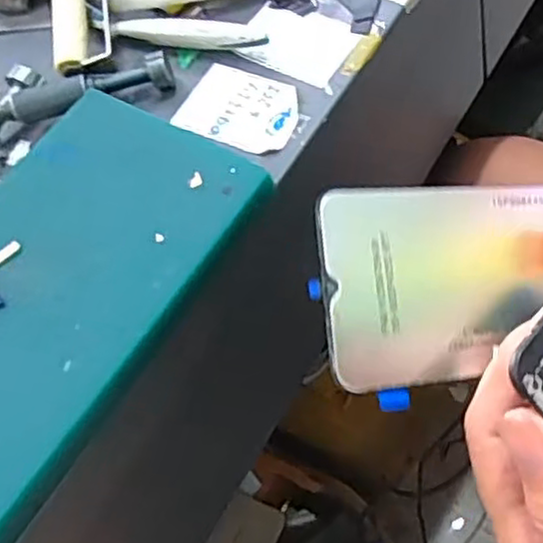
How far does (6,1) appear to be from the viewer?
0.407m

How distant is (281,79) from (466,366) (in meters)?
0.169

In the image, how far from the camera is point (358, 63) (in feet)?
1.067

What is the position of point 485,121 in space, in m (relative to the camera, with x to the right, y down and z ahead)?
(0.247, -0.173, 0.759)

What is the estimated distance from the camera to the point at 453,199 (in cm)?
26.1

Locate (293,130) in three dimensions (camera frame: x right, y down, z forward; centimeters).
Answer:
(1.1, -6.5, 31.8)

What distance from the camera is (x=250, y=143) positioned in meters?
0.323

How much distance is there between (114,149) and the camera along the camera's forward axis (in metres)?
0.318

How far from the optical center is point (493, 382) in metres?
0.226

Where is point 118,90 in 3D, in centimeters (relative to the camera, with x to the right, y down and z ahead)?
(-7.1, -8.9, 34.7)

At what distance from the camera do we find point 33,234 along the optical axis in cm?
31.1

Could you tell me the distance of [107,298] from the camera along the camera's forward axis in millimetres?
289

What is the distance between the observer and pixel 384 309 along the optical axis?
0.802 feet
